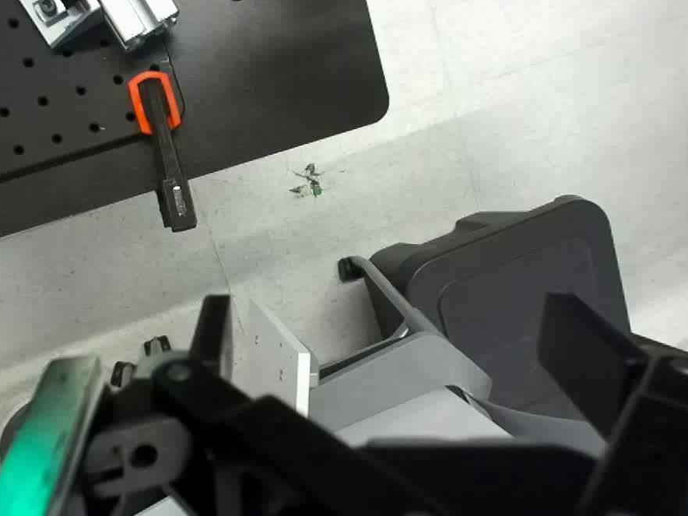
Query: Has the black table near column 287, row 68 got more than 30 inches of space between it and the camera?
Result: no
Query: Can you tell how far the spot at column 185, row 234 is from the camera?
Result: 46.0 inches
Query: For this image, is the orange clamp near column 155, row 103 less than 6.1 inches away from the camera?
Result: no
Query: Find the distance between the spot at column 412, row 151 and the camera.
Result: 52.1 inches
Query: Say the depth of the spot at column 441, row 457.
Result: 3.7 inches
